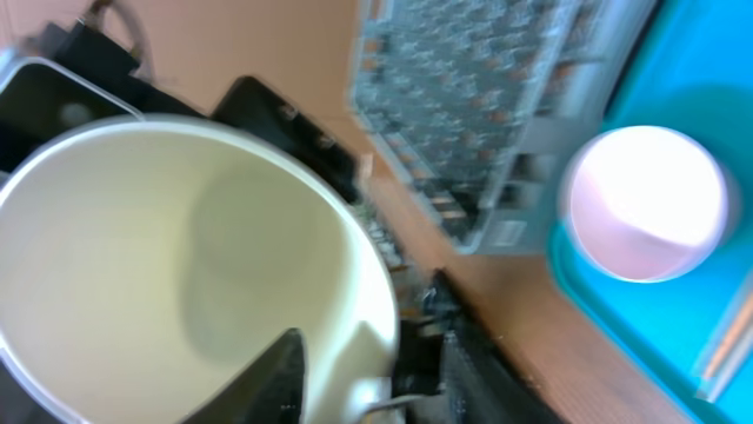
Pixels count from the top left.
[request] Give me the in-plane correction for aiming the gripper at the teal tray near (686, 87).
[reply] 0.245 m right; 0.036 m up
[request] What advance is still needed to bring the fingertips level with the teal tray near (686, 87)?
[reply] 0.241 m
